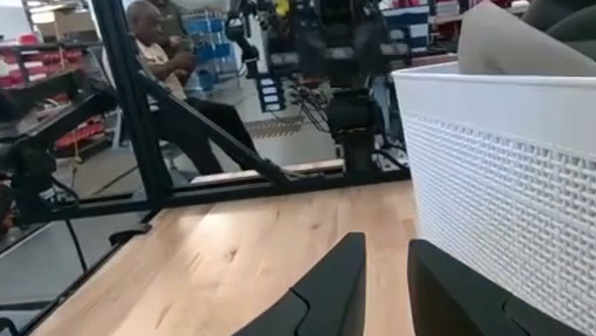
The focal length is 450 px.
Relative to the camera, point 125,221 sits at a depth of 0.784 metres.
Between point 396,188 and point 276,248, the nearer to the camera turns out to be point 276,248.
distance from point 396,188 to point 173,240 is roughly 0.351 metres
Point 213,205 has a depth from the camera of 0.789 metres.
The distance between the camera and point 173,240 comes out to 0.662 metres.
distance from point 389,40 to point 213,205 is roughly 0.417 metres
